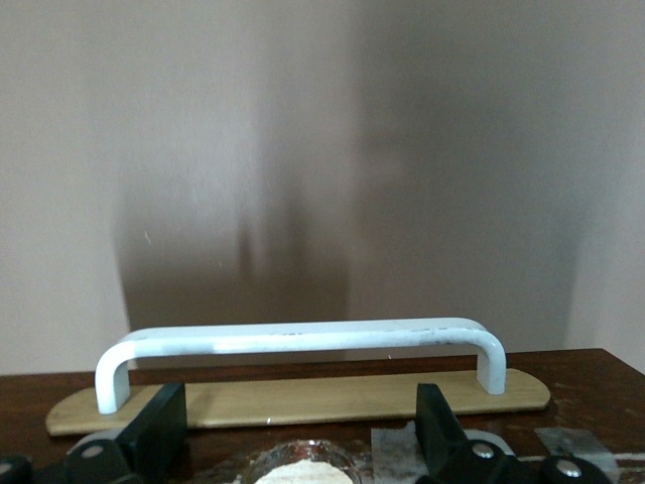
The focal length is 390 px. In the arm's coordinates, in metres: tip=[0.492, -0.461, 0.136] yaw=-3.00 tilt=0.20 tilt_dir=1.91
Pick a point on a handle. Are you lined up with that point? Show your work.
Handle: pixel (303, 337)
Going straight down, the gripper lands at: (301, 394)
Offset right in the image ~ 0.003 m
Offset up in the image ~ 0.028 m
Image right, in the arm's axes = (cos(yaw), sin(yaw)) = (cos(-3.00), sin(-3.00)) = (-0.990, -0.141)
Image up, in the arm's axes = (-sin(yaw), cos(yaw)) = (0.141, -0.990)
Move = offset right * image right + offset up * image up = 0.003 * (-0.990, -0.141) + 0.028 * (0.141, -0.990) = (0.001, -0.028) m
New position = tip + move = (0.492, -0.461) + (0.001, -0.028) = (0.493, -0.489) m
Distance to move = sqrt(0.001**2 + (-0.028)**2) = 0.028 m
Lined up (within 0.02 m)? 0.028 >= 0.02, so no
